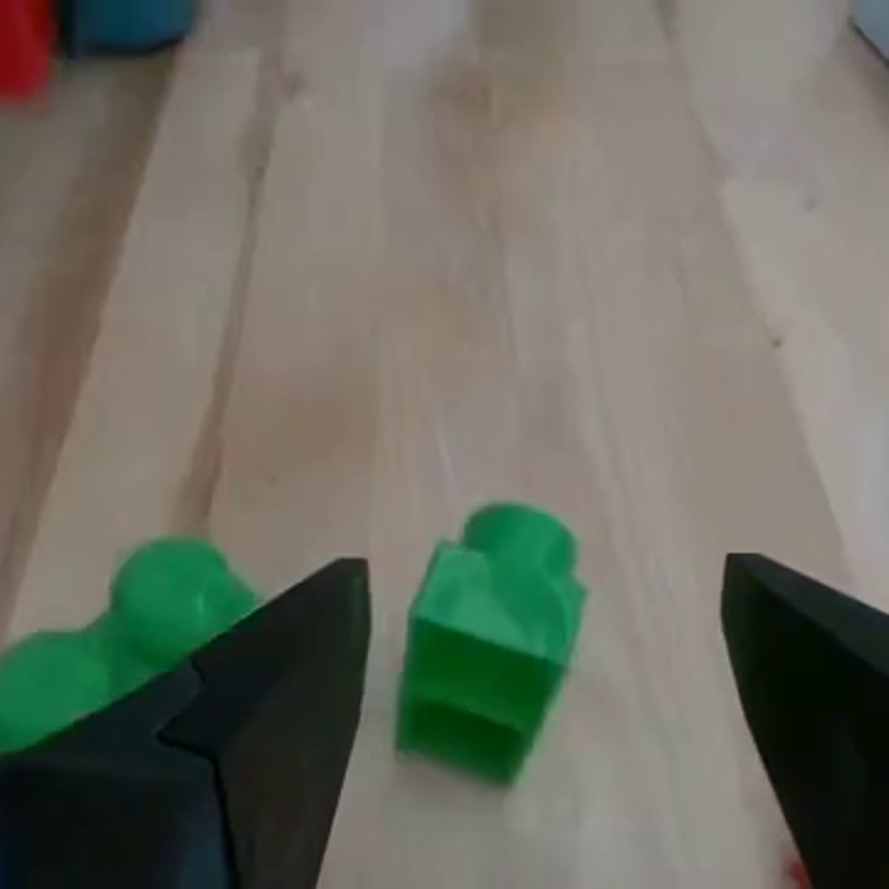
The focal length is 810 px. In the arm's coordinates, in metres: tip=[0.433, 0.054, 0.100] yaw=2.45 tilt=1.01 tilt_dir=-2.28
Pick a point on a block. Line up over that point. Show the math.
Block: pixel (500, 601)
Going straight down, the gripper lands at: (505, 778)
Gap right in the picture ~ -0.004 m
Gap up in the picture ~ 0.019 m
Picture right, in the arm's axes = (cos(yaw), sin(yaw)) = (cos(2.45), sin(2.45)) = (-0.770, 0.638)
Picture up, in the arm's axes = (-sin(yaw), cos(yaw)) = (-0.638, -0.770)
Move = gap right * picture right + gap up * picture up = -0.004 * (-0.770, 0.638) + 0.019 * (-0.638, -0.770) = (-0.009, -0.017) m
New position = tip + move = (0.433, 0.054) + (-0.009, -0.017) = (0.424, 0.037) m
Distance to move = sqrt((-0.009)**2 + (-0.017)**2) = 0.019 m
Lined up to begin with (within 0.02 m)? 0.019 < 0.02, so yes
